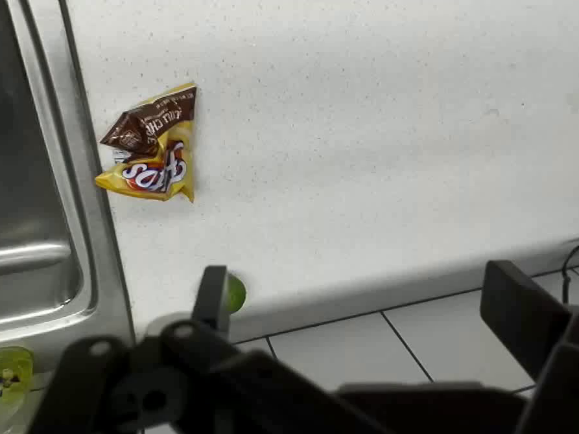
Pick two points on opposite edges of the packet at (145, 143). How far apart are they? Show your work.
Real size ≈ 10.0 cm
Edges: (144, 198), (146, 100)
Size in pixels = √((146 - 144)² + (198 - 100)²) = 98 px
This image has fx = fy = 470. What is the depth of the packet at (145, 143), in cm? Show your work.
Depth = focal length × real size / size in pixels = 470 × 10.0 / 98 = 48.0 cm
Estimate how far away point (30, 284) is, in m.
0.66
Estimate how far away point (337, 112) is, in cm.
58.2
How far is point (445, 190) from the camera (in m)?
0.70
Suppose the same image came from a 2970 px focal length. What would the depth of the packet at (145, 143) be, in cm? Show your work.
Depth = focal length × real size / size in pixels = 2970 × 10.0 / 98 = 303.1 cm
